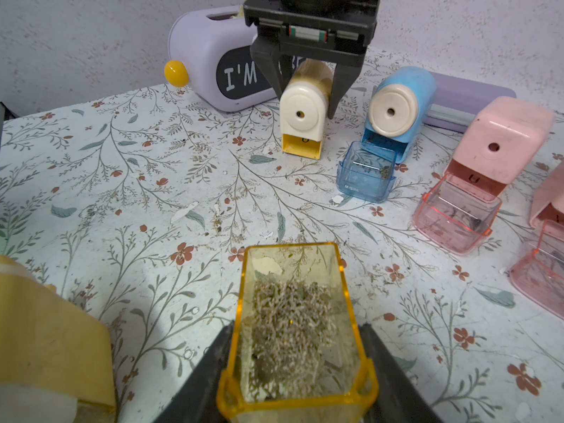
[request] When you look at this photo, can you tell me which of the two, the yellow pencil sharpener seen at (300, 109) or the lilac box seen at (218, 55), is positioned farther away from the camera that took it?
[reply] The lilac box is deeper.
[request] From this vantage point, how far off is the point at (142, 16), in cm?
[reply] Maybe 43 cm.
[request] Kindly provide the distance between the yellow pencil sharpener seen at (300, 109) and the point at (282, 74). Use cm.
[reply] Just about 4 cm.
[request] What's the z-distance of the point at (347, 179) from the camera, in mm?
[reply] The camera is 235 mm from the point at (347, 179).
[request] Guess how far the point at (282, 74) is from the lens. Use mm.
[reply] About 232 mm from the camera.
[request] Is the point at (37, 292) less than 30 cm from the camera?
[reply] Yes.
